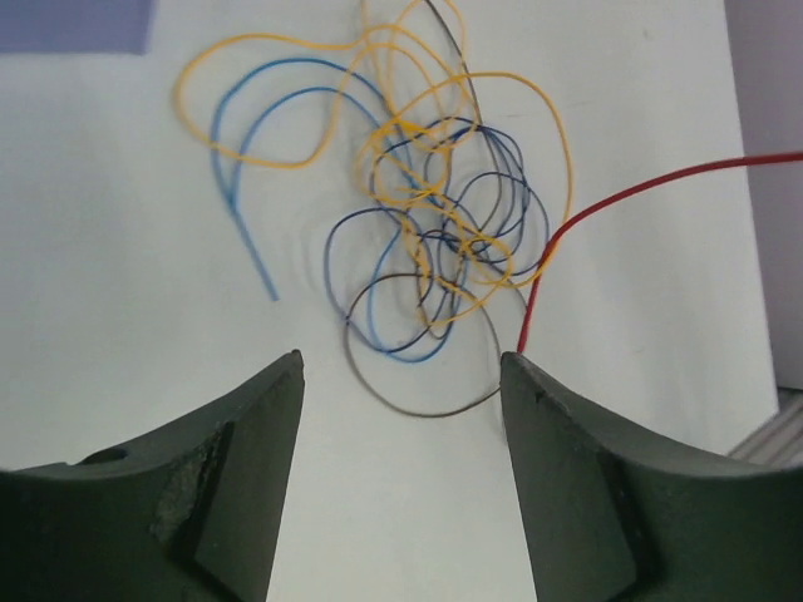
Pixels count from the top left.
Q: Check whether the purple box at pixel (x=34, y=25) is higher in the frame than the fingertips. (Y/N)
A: Y
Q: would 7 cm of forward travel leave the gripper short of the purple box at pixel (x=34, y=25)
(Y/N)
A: Y
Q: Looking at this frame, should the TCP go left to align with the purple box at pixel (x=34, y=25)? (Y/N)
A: Y
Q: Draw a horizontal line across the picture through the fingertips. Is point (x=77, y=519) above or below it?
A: below
